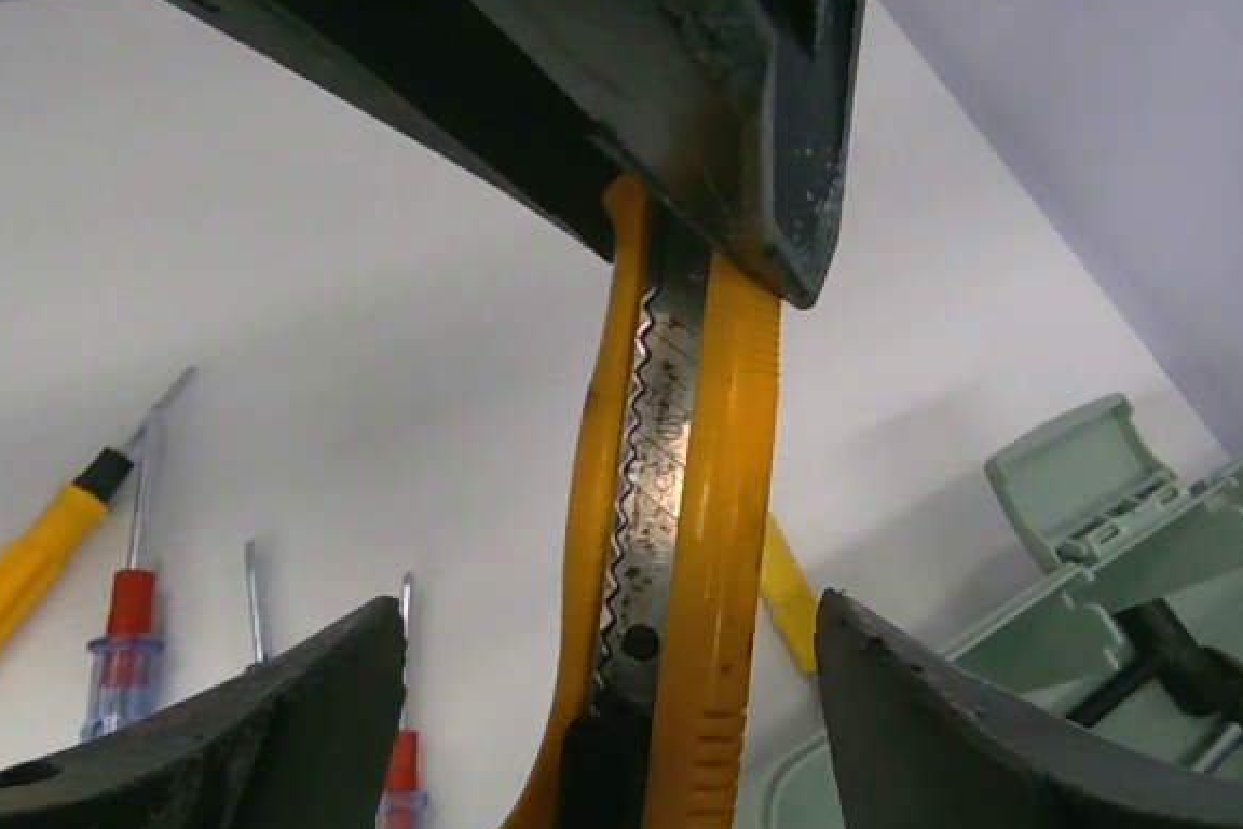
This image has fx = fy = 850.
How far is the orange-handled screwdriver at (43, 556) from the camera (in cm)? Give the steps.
Physical span ≈ 1.7 cm
Edge pixels: (19, 537), (59, 570)
Apparent span = sqrt((59 - 19)^2 + (570 - 537)^2) = 52 px
Distance = focal length * physical span / apparent span = 850 * 1.7 / 52 = 27.8 cm
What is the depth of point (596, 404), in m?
0.124
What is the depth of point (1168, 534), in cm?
37.8
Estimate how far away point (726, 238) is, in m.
0.099
